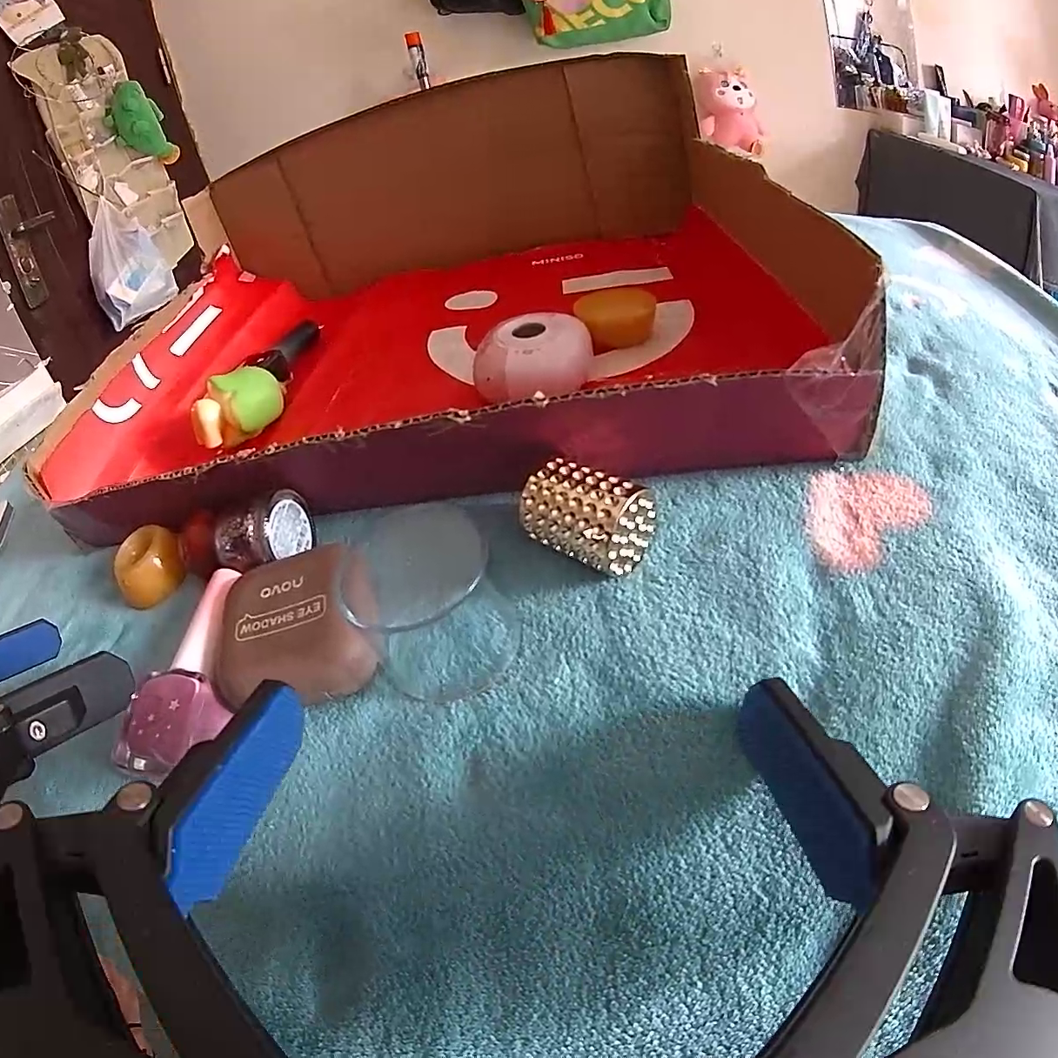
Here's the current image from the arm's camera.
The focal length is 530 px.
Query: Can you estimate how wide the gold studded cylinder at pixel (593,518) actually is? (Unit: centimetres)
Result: Around 2.4 cm across.
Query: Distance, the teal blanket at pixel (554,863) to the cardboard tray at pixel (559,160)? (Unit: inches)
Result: Straight line: 14.7 in.
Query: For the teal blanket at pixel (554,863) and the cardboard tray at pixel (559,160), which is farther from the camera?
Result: The cardboard tray is further.
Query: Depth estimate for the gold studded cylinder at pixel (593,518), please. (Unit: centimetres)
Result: Maybe 13.4 cm.
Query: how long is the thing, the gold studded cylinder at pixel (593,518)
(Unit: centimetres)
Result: About 3.8 cm, I think.
